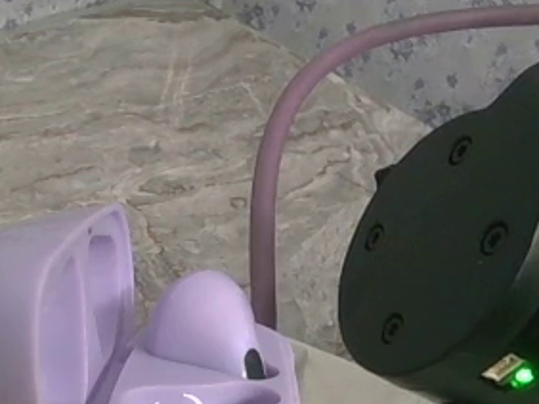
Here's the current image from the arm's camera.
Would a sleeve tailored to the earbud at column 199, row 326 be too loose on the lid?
no
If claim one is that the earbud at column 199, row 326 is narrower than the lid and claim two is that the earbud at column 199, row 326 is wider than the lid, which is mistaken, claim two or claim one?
claim two
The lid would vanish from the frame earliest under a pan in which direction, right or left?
right
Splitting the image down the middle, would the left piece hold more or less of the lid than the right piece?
more
